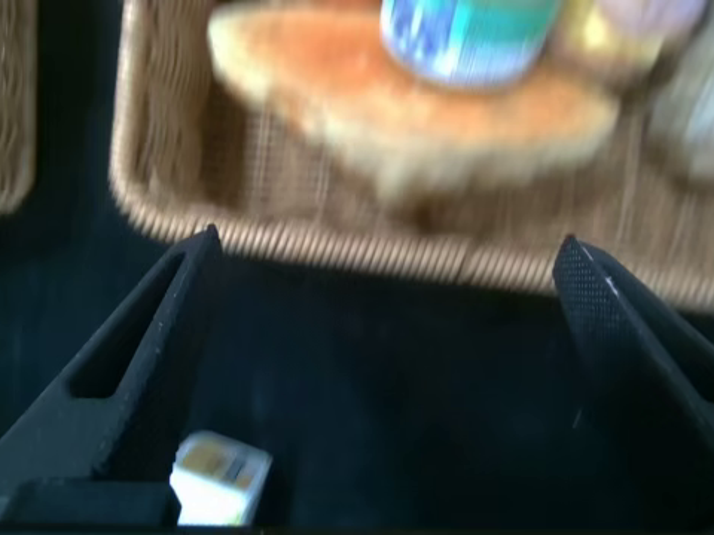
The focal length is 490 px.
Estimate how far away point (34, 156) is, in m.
0.253
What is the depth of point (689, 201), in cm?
22.6
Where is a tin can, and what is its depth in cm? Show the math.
Location: (466, 42)
Edges: (386, 44), (542, 44)
Size in the image = 542 - 386 = 156 px
True size ≈ 5.5 cm
Depth = focal length * true size / size in the image = 490 * 5.5 / 156 = 17.3 cm
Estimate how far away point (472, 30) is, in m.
0.156
